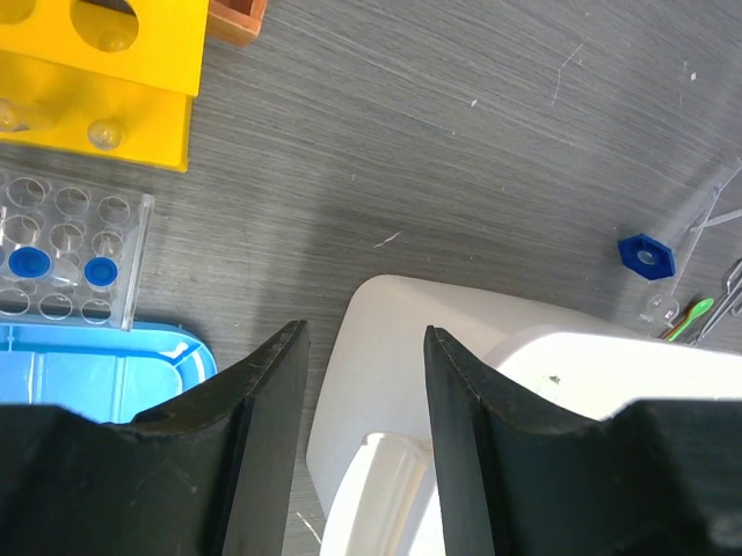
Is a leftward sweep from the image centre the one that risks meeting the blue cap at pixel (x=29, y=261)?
Yes
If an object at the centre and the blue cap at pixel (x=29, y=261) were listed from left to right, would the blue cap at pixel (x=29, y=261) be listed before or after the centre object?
Before
